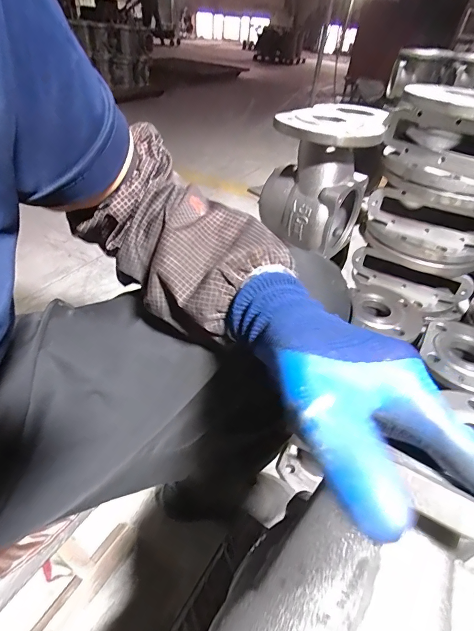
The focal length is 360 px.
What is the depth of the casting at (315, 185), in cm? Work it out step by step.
Edge pixels: (370, 107), (341, 268)
True size ≈ 26.3 cm
Size in the image = √((370 − 341)² + (268 − 107)²) = 164 px
Distance = focal length × true size / size in the image = 360 × 26.3 / 164 = 57.7 cm
